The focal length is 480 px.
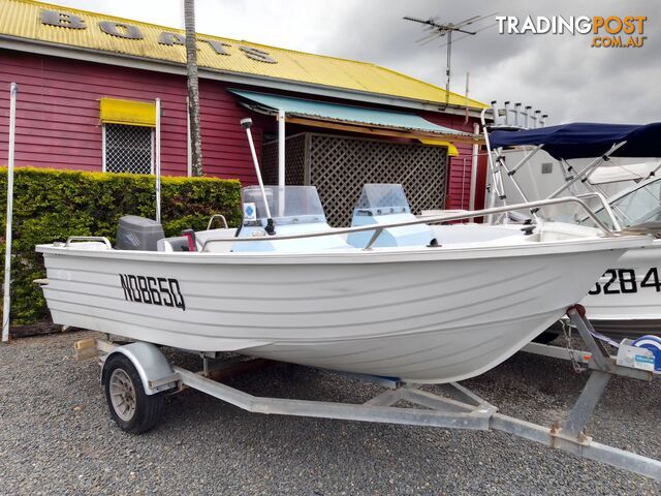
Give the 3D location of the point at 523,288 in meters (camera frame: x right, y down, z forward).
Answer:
(0.88, 0.19, 2.20)

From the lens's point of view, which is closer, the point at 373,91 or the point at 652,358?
the point at 652,358

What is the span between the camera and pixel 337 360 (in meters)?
2.59

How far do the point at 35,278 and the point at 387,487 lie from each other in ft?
14.7

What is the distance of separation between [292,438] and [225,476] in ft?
1.75

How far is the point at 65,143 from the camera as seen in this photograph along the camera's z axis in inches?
310

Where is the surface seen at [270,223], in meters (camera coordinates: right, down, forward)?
(-0.40, -0.16, 3.21)

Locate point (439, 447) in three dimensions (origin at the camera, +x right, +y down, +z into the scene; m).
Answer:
(0.66, 1.21, 2.93)

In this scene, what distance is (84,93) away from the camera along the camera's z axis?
25.9 ft

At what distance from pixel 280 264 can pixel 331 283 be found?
27 cm

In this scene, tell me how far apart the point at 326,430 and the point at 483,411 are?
1.12 metres

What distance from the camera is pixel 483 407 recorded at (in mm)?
2484

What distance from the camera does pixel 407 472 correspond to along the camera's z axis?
8.71 feet

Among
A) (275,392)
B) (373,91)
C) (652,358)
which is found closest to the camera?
(652,358)

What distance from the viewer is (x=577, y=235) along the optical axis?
3215 millimetres

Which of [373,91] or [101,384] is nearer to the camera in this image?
[101,384]

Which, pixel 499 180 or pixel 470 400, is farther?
pixel 499 180

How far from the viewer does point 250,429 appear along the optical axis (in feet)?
10.3

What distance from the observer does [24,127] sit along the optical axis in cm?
759

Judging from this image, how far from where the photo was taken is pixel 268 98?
8.80 metres

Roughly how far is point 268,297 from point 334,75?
9128 mm

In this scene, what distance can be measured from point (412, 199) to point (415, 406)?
7331 mm

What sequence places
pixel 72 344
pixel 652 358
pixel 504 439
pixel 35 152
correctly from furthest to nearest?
pixel 35 152, pixel 72 344, pixel 504 439, pixel 652 358
